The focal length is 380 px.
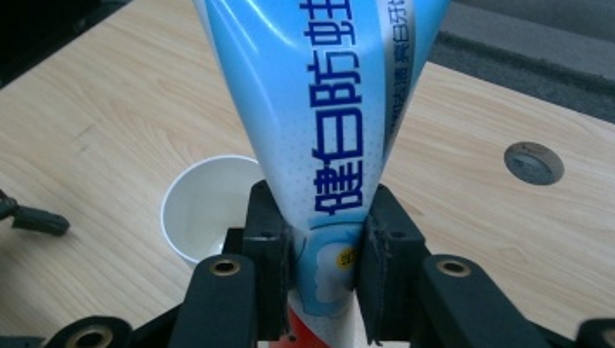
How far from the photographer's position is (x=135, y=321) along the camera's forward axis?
279 millimetres

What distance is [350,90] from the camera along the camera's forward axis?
71 millimetres

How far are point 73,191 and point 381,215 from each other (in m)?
0.35

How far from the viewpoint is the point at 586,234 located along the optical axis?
1.024 ft

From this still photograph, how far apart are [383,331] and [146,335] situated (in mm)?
48

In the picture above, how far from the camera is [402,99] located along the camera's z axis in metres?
0.08

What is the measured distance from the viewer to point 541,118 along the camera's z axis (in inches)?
15.23

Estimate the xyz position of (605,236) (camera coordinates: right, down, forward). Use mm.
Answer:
(236, 50, 311)

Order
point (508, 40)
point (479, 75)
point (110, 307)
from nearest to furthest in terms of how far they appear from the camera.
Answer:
point (110, 307)
point (479, 75)
point (508, 40)

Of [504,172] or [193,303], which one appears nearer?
[193,303]

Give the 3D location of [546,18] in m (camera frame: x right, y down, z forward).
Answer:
(0.913, -0.598, 1.511)

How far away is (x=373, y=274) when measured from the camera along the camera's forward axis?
80 millimetres

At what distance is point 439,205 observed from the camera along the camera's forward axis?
0.33m

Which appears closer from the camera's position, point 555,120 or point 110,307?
point 110,307

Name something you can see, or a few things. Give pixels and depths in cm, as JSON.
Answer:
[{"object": "tube", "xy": [324, 122], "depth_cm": 7.2}]

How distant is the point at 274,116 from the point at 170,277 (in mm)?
266

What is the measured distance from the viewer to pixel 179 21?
0.51 m

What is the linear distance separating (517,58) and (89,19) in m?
1.71
